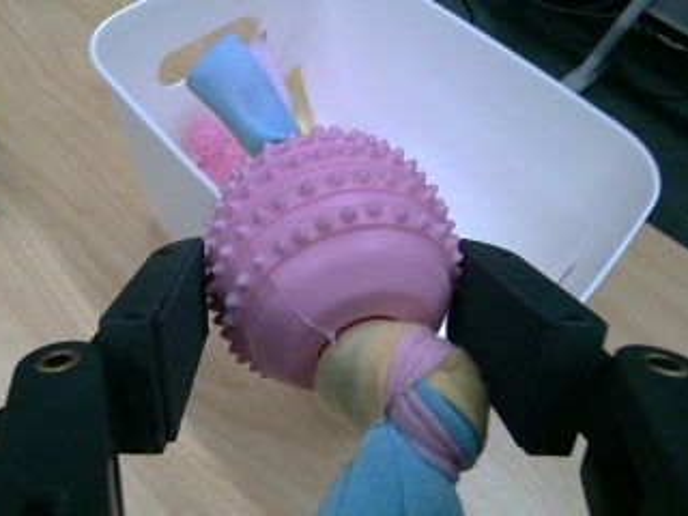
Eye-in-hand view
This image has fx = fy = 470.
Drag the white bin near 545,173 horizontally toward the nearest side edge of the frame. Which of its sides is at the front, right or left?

Right

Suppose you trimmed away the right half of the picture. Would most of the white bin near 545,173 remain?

No

